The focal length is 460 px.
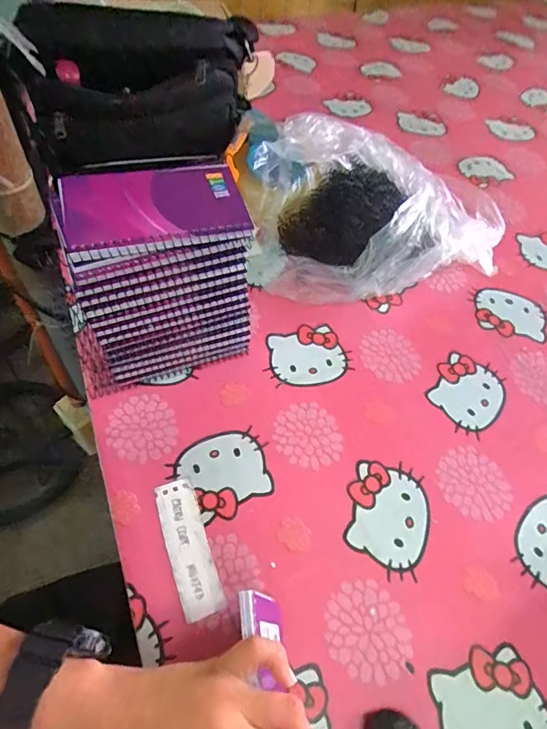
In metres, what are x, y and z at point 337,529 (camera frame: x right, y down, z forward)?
(0.053, 0.137, 0.382)

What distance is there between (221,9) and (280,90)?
5.65 inches

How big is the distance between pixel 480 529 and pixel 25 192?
1.824ft

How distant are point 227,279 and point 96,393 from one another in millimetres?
165

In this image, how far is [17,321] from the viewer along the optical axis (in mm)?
864

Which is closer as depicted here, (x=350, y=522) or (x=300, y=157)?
(x=350, y=522)

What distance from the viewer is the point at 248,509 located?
387 millimetres

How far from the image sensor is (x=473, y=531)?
388 millimetres

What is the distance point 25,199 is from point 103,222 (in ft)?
0.562

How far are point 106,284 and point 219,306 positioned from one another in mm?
101

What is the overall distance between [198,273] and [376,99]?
60.8 centimetres

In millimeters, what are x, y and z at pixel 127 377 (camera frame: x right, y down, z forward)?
(-135, 12, 427)

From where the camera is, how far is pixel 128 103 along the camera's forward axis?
0.532m

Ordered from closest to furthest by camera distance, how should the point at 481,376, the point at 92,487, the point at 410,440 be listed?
the point at 410,440
the point at 481,376
the point at 92,487

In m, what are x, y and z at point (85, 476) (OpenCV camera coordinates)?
(-0.499, 0.299, 1.228)

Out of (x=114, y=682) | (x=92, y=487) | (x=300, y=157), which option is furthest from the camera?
(x=92, y=487)

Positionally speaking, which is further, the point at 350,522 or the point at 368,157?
the point at 368,157

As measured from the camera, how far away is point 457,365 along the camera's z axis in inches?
19.11

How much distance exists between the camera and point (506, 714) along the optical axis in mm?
320

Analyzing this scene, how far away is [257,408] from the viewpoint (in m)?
0.438

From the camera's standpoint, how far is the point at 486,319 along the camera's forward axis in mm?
524

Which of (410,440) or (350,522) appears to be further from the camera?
(410,440)

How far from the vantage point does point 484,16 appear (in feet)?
3.344
